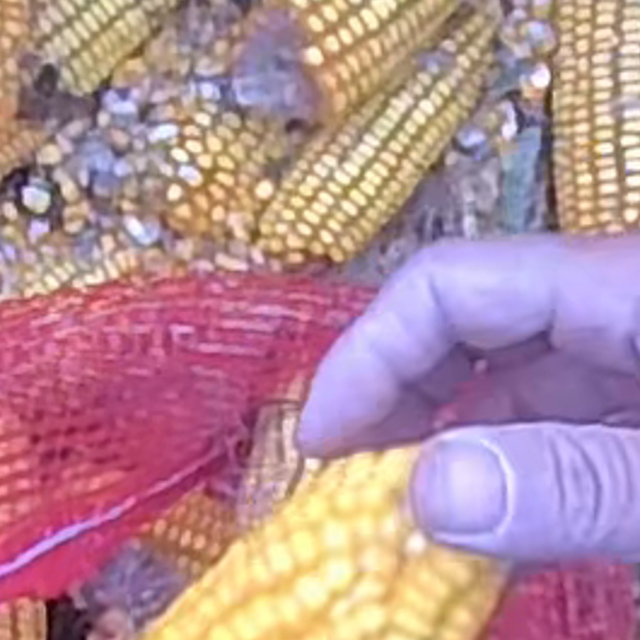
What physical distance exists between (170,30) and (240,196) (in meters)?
0.06

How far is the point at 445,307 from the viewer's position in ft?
0.93

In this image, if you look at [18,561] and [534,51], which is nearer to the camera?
[18,561]

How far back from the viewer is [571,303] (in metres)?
0.27

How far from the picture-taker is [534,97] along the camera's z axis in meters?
0.54

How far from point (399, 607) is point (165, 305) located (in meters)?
0.28

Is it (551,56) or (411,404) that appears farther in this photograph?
(551,56)

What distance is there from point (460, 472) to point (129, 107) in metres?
0.30

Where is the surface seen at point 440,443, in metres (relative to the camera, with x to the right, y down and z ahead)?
(0.019, 0.020, 0.239)

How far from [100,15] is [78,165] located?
0.05 m

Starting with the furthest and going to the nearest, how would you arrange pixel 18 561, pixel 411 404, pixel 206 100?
1. pixel 206 100
2. pixel 18 561
3. pixel 411 404

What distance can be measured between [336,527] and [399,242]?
0.30 meters

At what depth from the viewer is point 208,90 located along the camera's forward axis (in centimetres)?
51.2

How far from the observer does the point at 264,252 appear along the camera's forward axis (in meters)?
0.53

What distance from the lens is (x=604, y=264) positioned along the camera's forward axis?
267 millimetres

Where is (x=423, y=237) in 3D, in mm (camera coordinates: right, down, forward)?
(38, -30, 550)

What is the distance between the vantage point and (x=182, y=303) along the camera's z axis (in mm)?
526

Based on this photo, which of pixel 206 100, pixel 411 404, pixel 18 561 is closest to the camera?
pixel 411 404

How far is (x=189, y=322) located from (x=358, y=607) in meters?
0.28

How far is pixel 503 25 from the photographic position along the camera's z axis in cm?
53.2

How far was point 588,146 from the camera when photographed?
523mm

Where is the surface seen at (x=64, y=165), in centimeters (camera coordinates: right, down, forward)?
(-8.8, -5.3, 50.3)

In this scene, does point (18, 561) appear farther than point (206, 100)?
No
